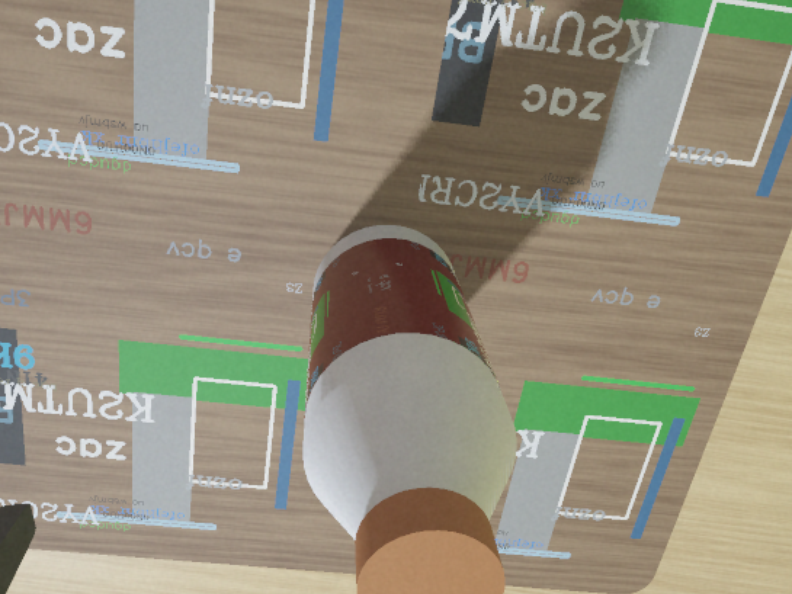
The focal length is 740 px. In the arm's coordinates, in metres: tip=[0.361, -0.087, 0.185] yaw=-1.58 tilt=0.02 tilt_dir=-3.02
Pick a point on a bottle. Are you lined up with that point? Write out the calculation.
Bottle: pixel (407, 433)
Where the gripper would land: (367, 141)
Error right in the picture: about 0.003 m
Error up in the picture: about -0.039 m
Picture right, in the arm's axes = (cos(yaw), sin(yaw)) = (cos(-1.58), sin(-1.58)) = (-0.009, -1.000)
Picture up, in the arm's axes = (-sin(yaw), cos(yaw)) = (1.000, -0.009)
Move = error right * picture right + error up * picture up = 0.003 * (-0.009, -1.000) + (-0.039) * (1.000, -0.009) = (-0.039, -0.003) m
Target = tip + move = (0.361, -0.087) + (-0.039, -0.003) = (0.322, -0.090) m
Distance to move = sqrt((-0.039)^2 + (-0.003)^2) = 0.039 m
Lined up (within 0.02 m)? 0.039 >= 0.02, so no
